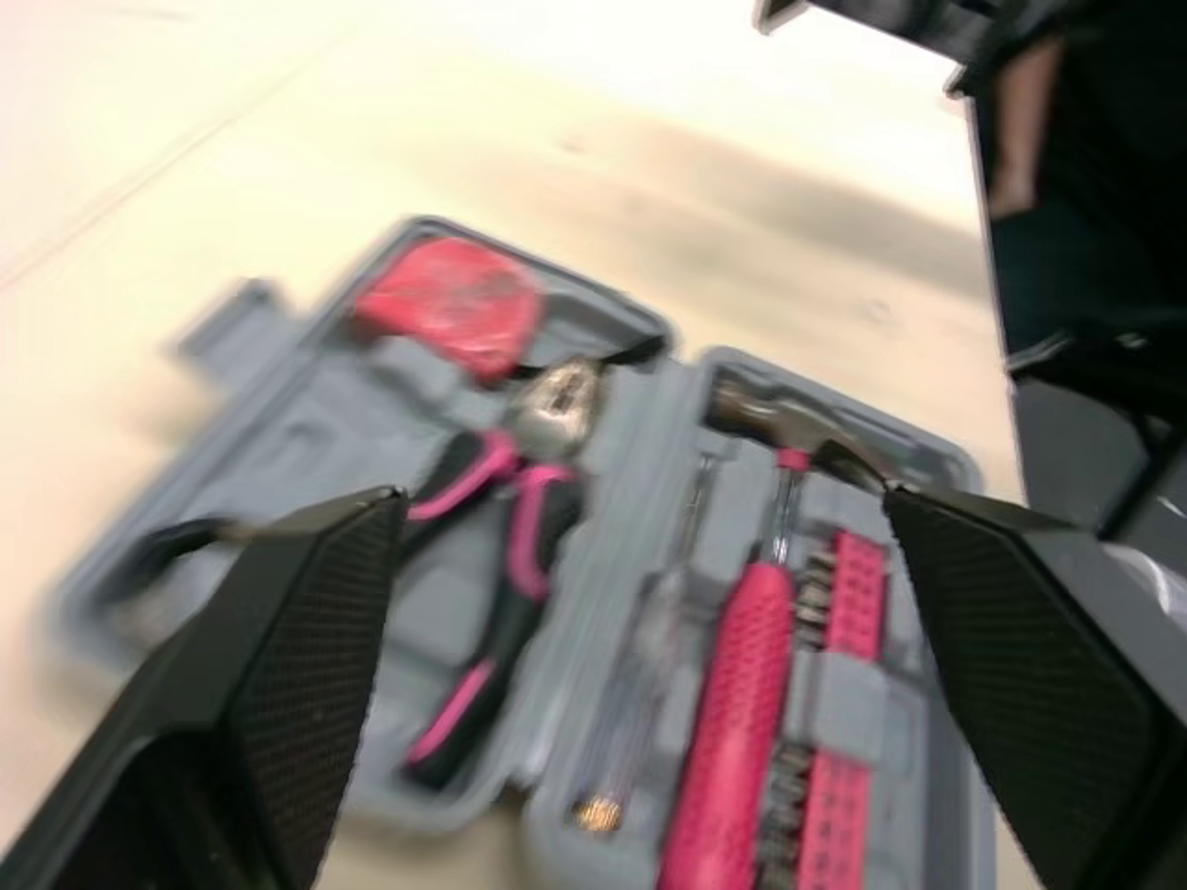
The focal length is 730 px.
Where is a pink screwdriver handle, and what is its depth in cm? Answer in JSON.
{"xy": [714, 820], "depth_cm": 18.0}
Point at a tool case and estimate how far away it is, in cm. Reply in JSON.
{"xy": [327, 416], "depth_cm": 22.7}
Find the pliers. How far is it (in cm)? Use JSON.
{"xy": [485, 462], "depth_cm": 22.4}
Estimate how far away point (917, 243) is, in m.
0.391
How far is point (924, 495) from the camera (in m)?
0.093
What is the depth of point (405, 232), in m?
0.285
